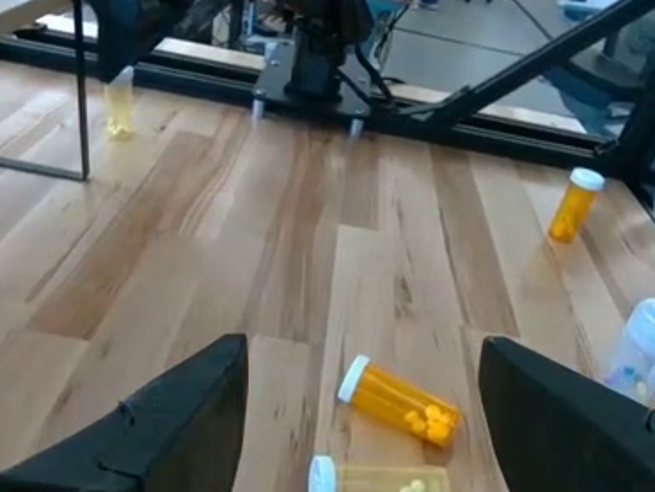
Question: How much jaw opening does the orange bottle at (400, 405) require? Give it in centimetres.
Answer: 2.5 cm

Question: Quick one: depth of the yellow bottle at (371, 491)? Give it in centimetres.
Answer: Close to 26.2 cm.

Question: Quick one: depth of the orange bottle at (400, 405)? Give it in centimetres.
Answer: Estimated at 30.3 cm.

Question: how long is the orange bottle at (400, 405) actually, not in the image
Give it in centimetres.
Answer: About 6.3 cm.

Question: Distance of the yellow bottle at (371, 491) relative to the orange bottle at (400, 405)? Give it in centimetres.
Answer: roughly 5.4 cm

